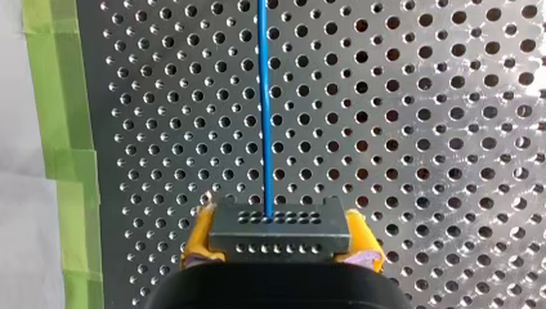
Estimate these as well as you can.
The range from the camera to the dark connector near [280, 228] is 11.0 cm.
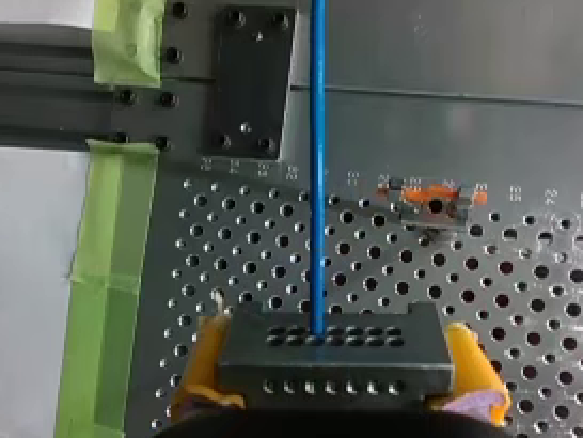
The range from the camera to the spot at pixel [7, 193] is 47.3 cm.
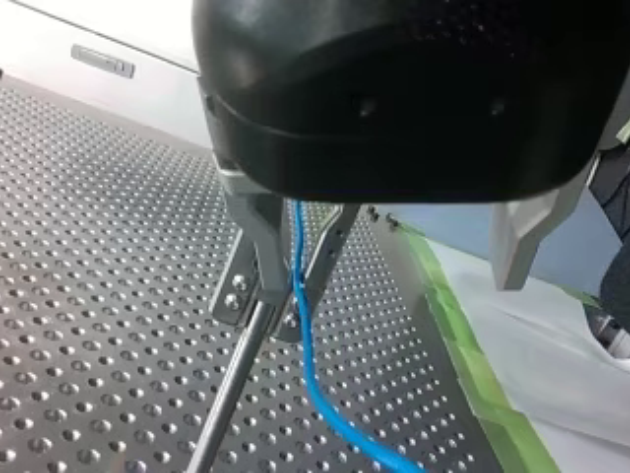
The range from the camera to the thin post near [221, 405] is 20.2 cm.
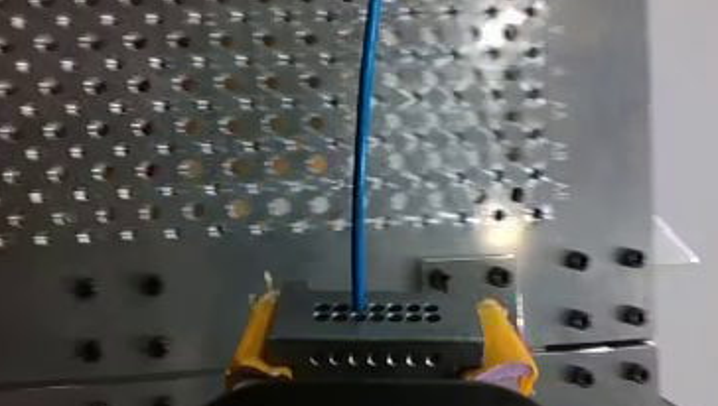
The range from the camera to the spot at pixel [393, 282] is 29.6 cm.
